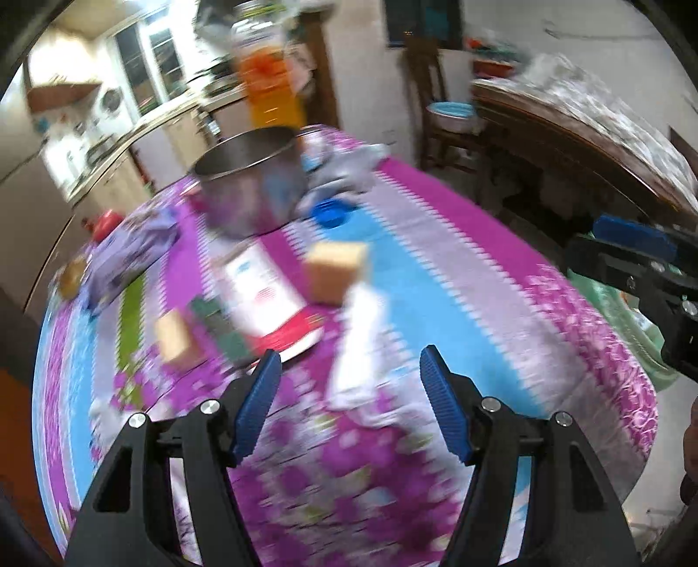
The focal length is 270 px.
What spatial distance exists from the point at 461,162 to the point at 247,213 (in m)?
1.891

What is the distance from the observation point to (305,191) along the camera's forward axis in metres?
0.297

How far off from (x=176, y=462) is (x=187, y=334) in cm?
11.0

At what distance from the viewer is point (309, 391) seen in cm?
17.8

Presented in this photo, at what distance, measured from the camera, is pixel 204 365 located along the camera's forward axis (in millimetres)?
197

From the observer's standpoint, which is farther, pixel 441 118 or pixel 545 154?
pixel 441 118

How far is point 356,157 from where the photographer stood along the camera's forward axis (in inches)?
11.49

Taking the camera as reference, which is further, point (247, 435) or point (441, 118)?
point (441, 118)

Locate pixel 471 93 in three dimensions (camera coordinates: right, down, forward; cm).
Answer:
(42.0, -68.6, 68.6)

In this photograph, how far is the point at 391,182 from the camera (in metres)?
0.329

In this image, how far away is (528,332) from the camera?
0.182 metres

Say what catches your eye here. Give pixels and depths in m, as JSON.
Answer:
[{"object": "white crumpled paper", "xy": [360, 349], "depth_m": 0.168}, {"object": "steel pot", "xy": [253, 183], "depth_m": 0.243}, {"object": "orange drink bottle", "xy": [273, 87], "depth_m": 0.311}, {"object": "blue cap", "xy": [332, 213], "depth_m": 0.287}, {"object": "bench", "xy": [480, 279], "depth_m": 0.220}, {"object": "red-and-white carton", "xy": [271, 297], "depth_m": 0.212}]

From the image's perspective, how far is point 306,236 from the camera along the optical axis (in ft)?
0.915

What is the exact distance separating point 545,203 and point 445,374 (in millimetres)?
1417

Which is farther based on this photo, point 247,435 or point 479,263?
point 479,263

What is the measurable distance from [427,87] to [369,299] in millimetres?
1618

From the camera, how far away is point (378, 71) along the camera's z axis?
1087 millimetres

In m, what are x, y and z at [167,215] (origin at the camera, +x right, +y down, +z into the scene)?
(-0.260, -0.103, 0.302)
